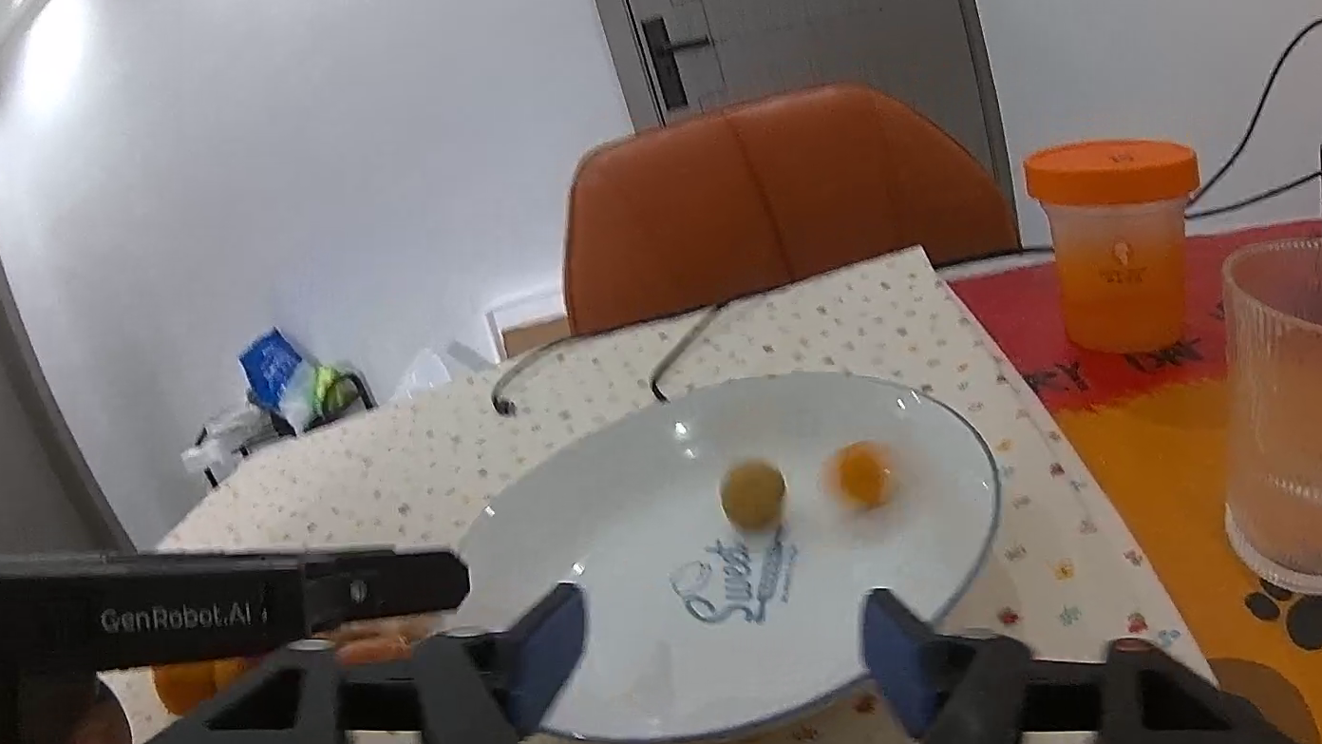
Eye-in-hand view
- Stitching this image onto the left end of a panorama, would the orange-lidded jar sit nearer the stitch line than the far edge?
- yes
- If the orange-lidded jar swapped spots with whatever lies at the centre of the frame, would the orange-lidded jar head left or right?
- left
